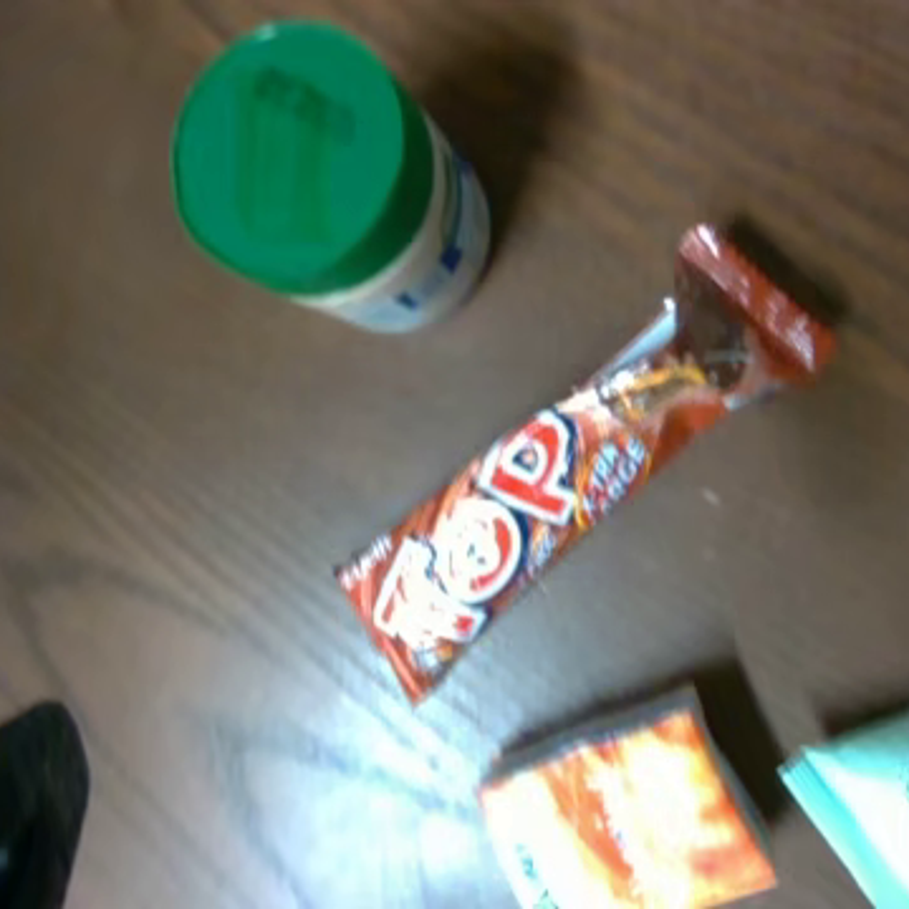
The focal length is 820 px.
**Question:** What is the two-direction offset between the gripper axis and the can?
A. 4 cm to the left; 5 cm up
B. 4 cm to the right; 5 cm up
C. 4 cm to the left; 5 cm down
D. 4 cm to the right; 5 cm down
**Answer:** A.

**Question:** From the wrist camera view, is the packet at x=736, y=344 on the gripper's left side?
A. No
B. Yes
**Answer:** A.

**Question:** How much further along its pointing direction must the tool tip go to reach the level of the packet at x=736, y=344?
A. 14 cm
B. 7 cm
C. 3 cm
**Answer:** A.

